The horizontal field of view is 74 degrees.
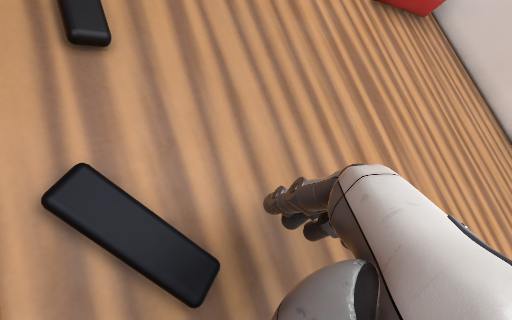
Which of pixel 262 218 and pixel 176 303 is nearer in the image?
pixel 176 303

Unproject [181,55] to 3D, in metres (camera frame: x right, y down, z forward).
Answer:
(-0.065, -0.091, 0.293)

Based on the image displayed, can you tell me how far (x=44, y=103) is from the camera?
0.21 metres

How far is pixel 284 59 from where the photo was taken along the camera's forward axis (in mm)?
379

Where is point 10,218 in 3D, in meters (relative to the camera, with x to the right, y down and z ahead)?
(-0.127, 0.030, 0.175)

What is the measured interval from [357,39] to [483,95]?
0.42 m

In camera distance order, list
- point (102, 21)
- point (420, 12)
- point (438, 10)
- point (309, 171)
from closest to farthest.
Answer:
point (102, 21) < point (309, 171) < point (420, 12) < point (438, 10)

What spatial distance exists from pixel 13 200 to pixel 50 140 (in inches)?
1.61

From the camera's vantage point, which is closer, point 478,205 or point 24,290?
point 24,290

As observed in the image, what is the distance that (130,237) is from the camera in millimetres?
193

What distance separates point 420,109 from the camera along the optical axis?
533 mm

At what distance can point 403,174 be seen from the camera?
418 millimetres

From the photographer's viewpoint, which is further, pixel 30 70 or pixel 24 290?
pixel 30 70

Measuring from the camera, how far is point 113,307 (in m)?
0.18

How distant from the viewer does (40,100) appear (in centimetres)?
20.9

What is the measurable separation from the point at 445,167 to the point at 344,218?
45.1 cm

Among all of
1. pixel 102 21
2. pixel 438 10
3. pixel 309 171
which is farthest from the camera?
pixel 438 10

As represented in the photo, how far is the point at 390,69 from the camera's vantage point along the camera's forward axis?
21.02 inches

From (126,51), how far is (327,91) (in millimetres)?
232

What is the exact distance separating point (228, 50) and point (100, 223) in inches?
8.30

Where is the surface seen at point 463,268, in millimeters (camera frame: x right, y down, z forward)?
(46, 24, 75)

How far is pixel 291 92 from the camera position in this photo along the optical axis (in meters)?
0.36

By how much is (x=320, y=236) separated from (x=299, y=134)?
0.14 metres
